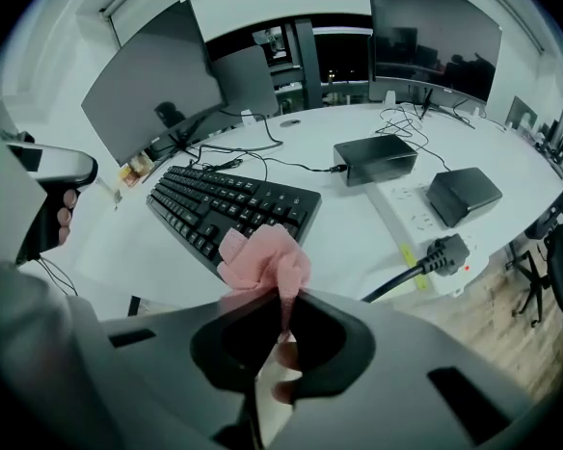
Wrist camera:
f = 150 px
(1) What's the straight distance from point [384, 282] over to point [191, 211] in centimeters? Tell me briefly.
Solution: Just about 27.3 centimetres.
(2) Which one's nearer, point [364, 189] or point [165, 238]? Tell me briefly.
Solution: That would be point [364, 189].
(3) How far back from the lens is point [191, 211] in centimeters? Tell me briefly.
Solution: Around 21.5 centimetres.
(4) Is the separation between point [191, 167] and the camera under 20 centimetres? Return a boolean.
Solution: false
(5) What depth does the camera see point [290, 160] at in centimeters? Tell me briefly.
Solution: Looks like 27.0 centimetres.
